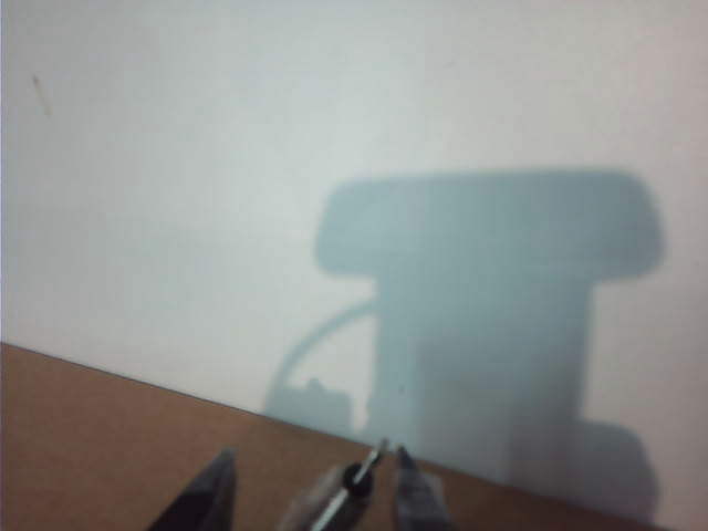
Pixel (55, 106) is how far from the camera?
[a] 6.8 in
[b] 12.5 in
a
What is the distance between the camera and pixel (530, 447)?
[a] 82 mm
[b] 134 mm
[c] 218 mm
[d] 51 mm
b
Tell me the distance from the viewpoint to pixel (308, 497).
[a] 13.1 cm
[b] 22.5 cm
a
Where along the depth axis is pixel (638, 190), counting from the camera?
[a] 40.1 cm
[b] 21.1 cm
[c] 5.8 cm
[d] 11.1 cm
d
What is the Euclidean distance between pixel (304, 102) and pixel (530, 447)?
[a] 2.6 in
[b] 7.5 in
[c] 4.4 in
c
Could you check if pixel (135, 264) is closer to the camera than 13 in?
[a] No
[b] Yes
b
